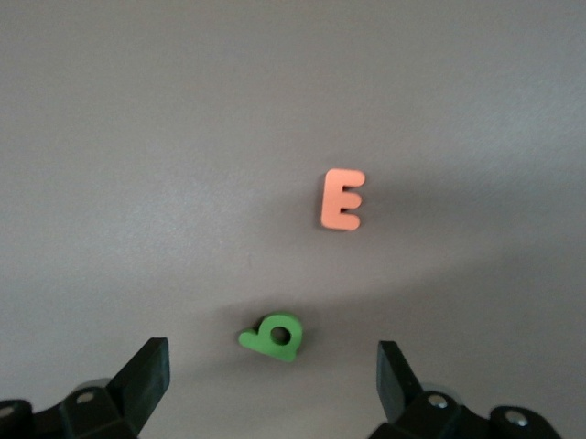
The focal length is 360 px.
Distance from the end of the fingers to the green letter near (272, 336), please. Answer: 35 mm
